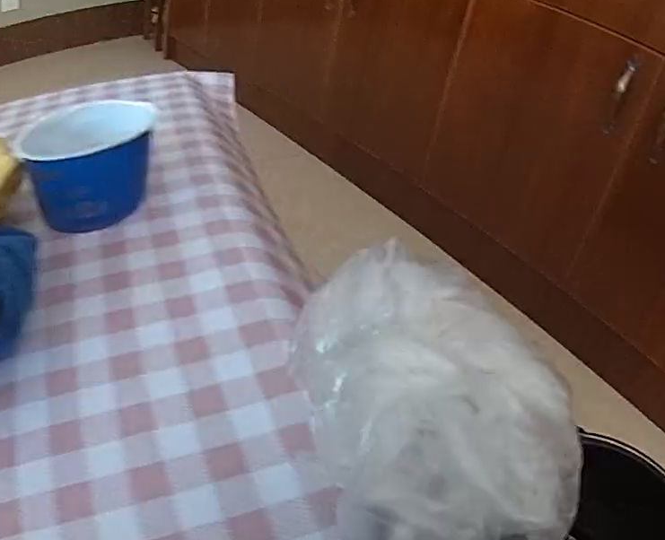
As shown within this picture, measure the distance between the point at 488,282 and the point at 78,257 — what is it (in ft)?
2.984

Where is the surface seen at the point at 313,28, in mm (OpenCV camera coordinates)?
(-69, -615, 1299)

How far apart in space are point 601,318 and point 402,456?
2.890ft

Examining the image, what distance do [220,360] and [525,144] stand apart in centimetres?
81.4

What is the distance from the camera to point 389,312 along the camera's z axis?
118 mm

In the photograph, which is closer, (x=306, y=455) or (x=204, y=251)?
(x=306, y=455)

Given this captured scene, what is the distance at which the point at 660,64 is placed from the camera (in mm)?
655

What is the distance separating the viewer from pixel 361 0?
1.132m

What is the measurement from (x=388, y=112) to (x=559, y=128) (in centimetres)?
42.8

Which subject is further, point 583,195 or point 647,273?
point 583,195

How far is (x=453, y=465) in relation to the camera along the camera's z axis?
94mm

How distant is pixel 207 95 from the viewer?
51.5 cm

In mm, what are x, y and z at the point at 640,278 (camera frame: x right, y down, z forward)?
(483, -1, 773)

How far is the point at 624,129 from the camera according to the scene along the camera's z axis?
734mm

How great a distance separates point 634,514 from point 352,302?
527 millimetres

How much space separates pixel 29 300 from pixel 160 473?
110 millimetres

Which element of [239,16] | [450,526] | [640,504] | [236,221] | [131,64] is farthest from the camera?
[131,64]

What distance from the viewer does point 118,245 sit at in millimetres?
283

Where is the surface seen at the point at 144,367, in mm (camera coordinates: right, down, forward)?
(-79, 37, 216)

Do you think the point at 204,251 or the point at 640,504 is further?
the point at 640,504

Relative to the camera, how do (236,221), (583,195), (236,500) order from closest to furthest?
(236,500), (236,221), (583,195)

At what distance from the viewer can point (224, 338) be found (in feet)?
0.761

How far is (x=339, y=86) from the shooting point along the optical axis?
127.7 cm
